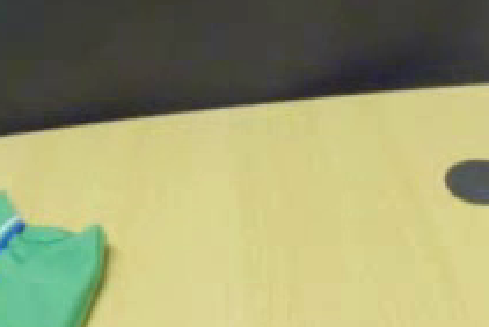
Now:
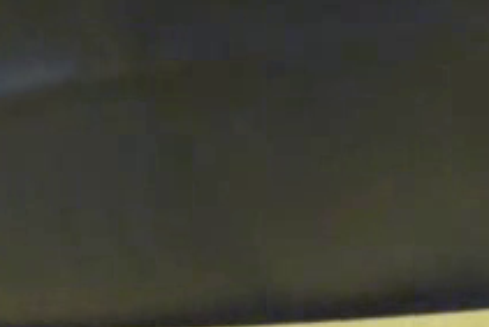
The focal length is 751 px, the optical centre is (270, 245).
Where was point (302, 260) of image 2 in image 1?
[25, 89]
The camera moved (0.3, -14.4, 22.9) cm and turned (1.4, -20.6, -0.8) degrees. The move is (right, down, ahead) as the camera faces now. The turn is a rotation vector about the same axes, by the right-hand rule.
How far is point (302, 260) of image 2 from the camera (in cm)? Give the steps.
In image 1: (25, 89)
Lens distortion: too large to triangulate
Depth ≈ 40.2 cm
